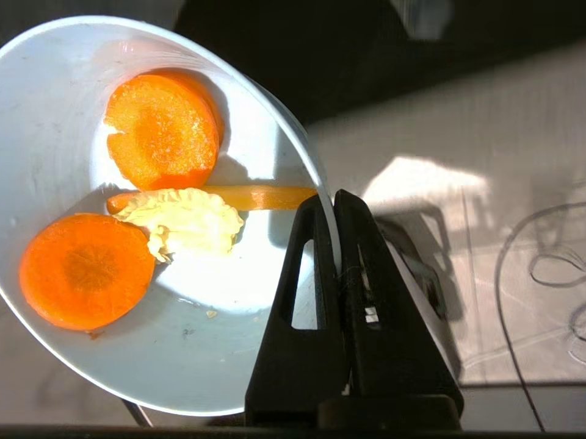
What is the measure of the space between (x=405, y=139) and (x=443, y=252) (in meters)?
0.369

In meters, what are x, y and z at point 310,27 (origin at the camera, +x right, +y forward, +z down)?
(0.044, 0.988, -0.481)

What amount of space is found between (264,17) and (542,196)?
0.863 metres

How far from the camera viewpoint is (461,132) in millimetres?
1002

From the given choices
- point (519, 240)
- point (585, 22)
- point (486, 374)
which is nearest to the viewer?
point (585, 22)

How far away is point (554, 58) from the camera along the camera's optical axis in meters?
0.884

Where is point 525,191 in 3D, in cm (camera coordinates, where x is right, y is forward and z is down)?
(61.9, 102.9, -7.5)

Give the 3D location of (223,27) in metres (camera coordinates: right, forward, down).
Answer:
(-0.183, 1.047, -0.509)

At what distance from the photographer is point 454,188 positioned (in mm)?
1071

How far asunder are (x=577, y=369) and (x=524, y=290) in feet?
1.208

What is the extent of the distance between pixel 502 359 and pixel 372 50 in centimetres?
108.2

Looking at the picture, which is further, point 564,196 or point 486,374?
point 486,374

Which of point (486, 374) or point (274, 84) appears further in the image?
point (486, 374)

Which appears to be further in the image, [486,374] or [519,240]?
[486,374]

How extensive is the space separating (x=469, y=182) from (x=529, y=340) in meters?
0.607

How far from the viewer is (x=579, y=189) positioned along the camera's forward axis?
3.265 feet

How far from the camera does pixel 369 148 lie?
1.078 metres

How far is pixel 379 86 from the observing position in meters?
1.004

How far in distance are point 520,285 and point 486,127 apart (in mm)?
507

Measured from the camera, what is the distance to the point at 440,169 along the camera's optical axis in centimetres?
105.7

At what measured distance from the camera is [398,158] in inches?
42.14

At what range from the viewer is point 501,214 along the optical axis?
1073mm

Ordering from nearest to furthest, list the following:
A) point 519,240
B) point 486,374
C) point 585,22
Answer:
point 585,22
point 519,240
point 486,374
